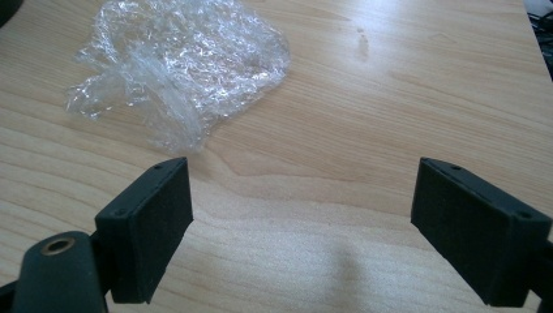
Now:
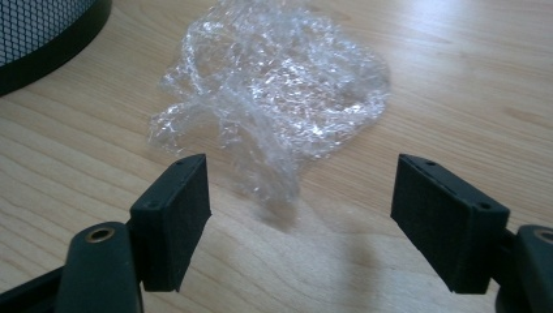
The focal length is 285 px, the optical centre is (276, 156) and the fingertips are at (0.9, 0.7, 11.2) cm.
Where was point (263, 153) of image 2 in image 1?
[176, 116]
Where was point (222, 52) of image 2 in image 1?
[137, 29]
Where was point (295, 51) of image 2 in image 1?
[206, 27]
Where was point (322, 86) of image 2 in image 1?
[231, 57]
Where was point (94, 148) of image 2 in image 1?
[12, 121]
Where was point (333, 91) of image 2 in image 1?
[241, 61]
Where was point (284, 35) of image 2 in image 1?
[195, 13]
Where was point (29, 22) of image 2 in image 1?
out of view
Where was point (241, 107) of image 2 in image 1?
[156, 77]
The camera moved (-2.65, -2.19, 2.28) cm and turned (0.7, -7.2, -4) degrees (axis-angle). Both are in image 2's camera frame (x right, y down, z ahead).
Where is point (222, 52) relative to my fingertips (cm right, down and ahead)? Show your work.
Match in image 1: (137, 29)
Lens distortion: small
With the camera's turn undone = (137, 29) rotated by (-0.7, 7.2, 4) degrees = (188, 32)
Disparity in x = 188 - 222 = -34 px
Pixels from centre = 188 - 276 = -88 px
Depth = (focal length * move right - pixels from centre * move ahead) / disparity = (285 * (-2.65) - (-88) * 2.28) / (-34) = (-755.25 - (-200.64)) / (-34) = -554.61 / (-34) = 16.3 cm
Right of the camera = (x - centre x) * depth / focal length = (222 - 276) * 16.3 / 285 = -3.1 cm
Down from the camera = (y - centre y) * depth / focal length = (52 - 156) * 16.3 / 285 = -5.9 cm
Offset = (right, down, depth) - fingertips = (-3.1, -5.9, 16.3) - (0.9, 0.7, 11.2) = (-4.0, -6.6, 5.1) cm
Would the fingertips close on that exact spot? no
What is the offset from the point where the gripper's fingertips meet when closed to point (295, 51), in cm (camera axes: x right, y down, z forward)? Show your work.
Match in image 1: (206, 27)
Lens distortion: small
With the camera's turn undone = (206, 27) rotated by (-0.7, 7.2, 4) degrees = (252, 31)
Disparity in x = 252 - 295 = -43 px
Pixels from centre = 252 - 276 = -24 px
Depth = (focal length * move right - pixels from centre * move ahead) / disparity = (285 * (-2.65) - (-24) * 2.28) / (-43) = (-755.25 - (-54.72)) / (-43) = -700.53 / (-43) = 16.3 cm
Right of the camera = (x - centre x) * depth / focal length = (295 - 276) * 16.3 / 285 = 1.1 cm
Down from the camera = (y - centre y) * depth / focal length = (51 - 156) * 16.3 / 285 = -6.0 cm
Offset = (right, down, depth) - fingertips = (1.1, -6.0, 16.3) - (0.9, 0.7, 11.2) = (0.2, -6.7, 5.1) cm
Would the fingertips close on that exact spot? no
